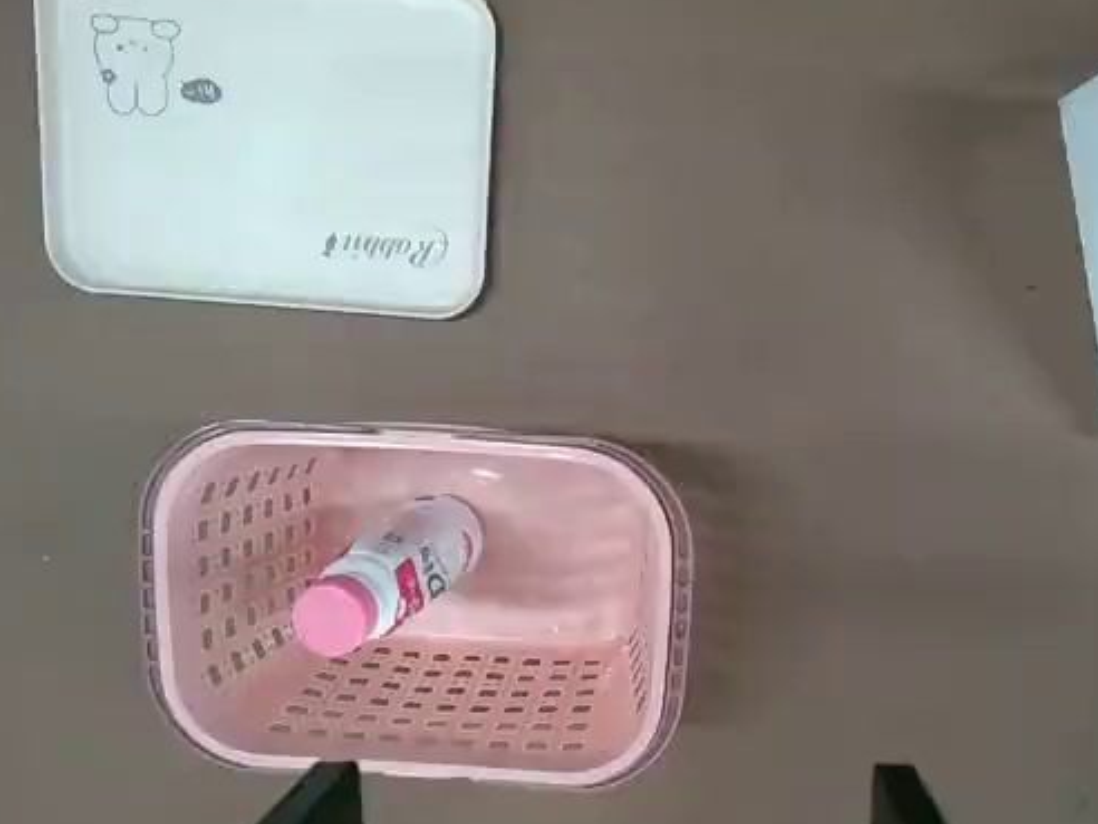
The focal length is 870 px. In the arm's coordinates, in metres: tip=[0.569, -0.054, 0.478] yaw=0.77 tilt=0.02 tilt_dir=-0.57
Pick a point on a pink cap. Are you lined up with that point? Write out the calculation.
Pink cap: pixel (335, 615)
Spot straight below the gripper: (661, 508)
Offset right in the image: about -0.163 m
Offset up in the image: about -0.049 m
Image right, in the arm's axes = (cos(yaw), sin(yaw)) = (cos(0.77), sin(0.77)) = (0.718, 0.696)
Image up, in the arm's axes = (-sin(yaw), cos(yaw)) = (-0.696, 0.718)
Move = offset right * image right + offset up * image up = -0.163 * (0.718, 0.696) + (-0.049) * (-0.696, 0.718) = (-0.083, -0.149) m
Target = tip + move = (0.569, -0.054) + (-0.083, -0.149) = (0.486, -0.203) m
Length of the move = sqrt((-0.083)^2 + (-0.149)^2) = 0.171 m
Lined up (within 0.02 m)? 0.171 >= 0.02, so no
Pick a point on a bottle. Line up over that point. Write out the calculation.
Bottle: pixel (405, 566)
Spot straight below the gripper: (661, 508)
Offset right in the image: about -0.144 m
Offset up in the image: about -0.036 m
Image right, in the arm's axes = (cos(yaw), sin(yaw)) = (cos(0.77), sin(0.77)) = (0.718, 0.696)
Image up, in the arm's axes = (-sin(yaw), cos(yaw)) = (-0.696, 0.718)
Move = offset right * image right + offset up * image up = -0.144 * (0.718, 0.696) + (-0.036) * (-0.696, 0.718) = (-0.078, -0.126) m
Target = tip + move = (0.569, -0.054) + (-0.078, -0.126) = (0.491, -0.180) m
Length of the move = sqrt((-0.078)^2 + (-0.126)^2) = 0.148 m
Lined up already (within 0.02 m)? 0.148 >= 0.02, so no
